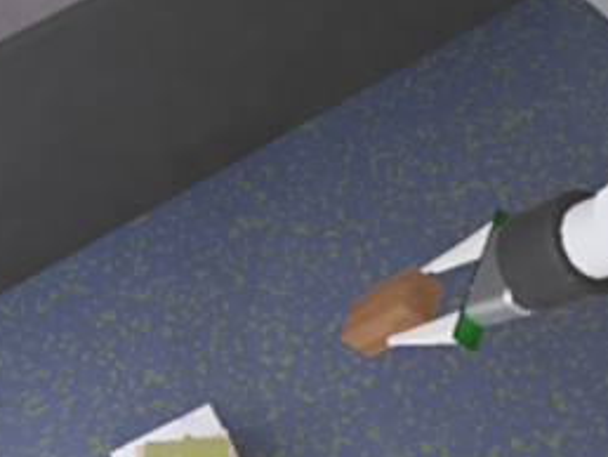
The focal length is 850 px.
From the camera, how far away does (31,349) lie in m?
1.086

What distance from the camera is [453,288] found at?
3.809ft

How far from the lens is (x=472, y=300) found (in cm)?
65.6

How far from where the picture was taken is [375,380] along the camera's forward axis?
108.9cm

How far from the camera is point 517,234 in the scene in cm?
61.0

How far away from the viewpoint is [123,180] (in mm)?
1107
